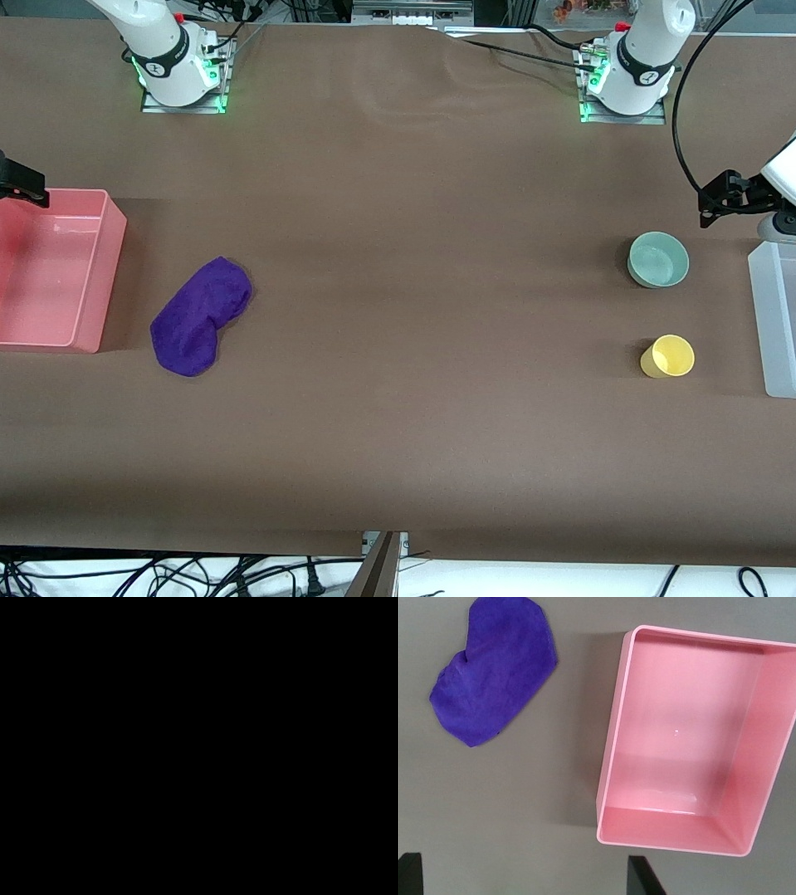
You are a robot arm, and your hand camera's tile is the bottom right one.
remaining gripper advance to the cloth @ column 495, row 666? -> 0.386 m
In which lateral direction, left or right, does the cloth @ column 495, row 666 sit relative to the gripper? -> left
